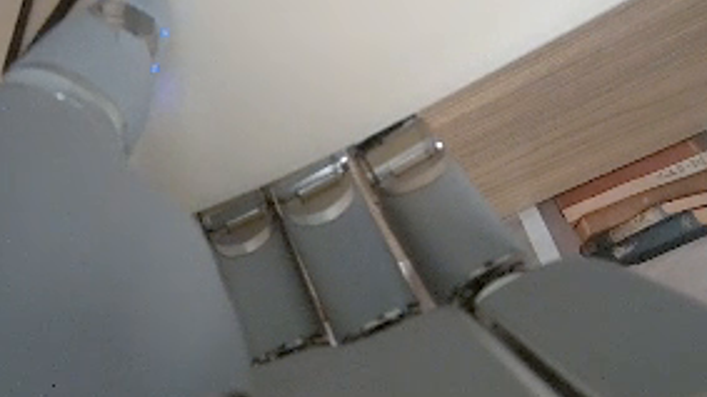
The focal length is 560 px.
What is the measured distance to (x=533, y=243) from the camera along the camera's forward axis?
0.624 meters

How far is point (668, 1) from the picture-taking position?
48.9 cm

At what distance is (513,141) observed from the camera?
0.563m

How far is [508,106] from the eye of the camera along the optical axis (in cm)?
52.8

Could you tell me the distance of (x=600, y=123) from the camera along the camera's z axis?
0.572 metres

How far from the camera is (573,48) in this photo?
0.499 meters

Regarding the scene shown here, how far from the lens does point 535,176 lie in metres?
0.609

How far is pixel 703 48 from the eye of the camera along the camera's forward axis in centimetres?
53.4
